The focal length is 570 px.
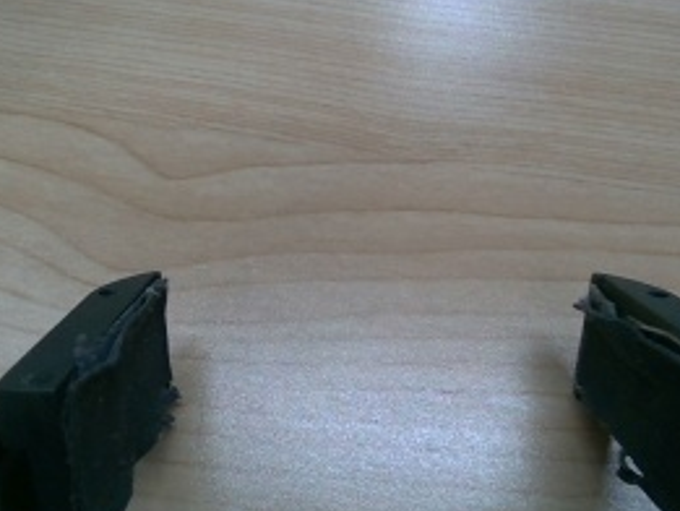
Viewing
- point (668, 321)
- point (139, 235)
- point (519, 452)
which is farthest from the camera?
point (139, 235)

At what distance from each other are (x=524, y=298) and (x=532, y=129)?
0.048 metres

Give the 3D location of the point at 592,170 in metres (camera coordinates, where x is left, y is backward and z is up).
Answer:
(-0.060, -0.136, 0.020)

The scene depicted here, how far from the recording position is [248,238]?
12.4 cm

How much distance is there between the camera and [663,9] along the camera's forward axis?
0.167 metres

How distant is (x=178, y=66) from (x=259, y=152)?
0.122 feet

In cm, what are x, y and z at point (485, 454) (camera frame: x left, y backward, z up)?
(-2.6, -10.2, -3.6)

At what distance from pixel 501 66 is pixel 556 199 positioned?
0.044 metres

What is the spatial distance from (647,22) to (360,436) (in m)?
0.143

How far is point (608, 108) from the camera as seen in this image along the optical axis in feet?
0.480

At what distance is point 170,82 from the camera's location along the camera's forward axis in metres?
0.147

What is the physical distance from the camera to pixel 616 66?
154mm

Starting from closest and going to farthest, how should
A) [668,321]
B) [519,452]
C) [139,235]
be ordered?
[668,321] < [519,452] < [139,235]

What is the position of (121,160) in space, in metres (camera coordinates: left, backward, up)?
(0.052, -0.134, 0.023)

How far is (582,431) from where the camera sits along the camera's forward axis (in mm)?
105

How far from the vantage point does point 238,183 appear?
0.131 meters

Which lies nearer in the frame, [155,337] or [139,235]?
[155,337]

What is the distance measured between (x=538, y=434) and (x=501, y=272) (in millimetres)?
34

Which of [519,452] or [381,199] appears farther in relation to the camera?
[381,199]

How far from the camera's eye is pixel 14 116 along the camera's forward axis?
14.1 cm

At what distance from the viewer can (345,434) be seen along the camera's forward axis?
0.103m

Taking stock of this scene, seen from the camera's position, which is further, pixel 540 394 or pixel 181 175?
pixel 181 175
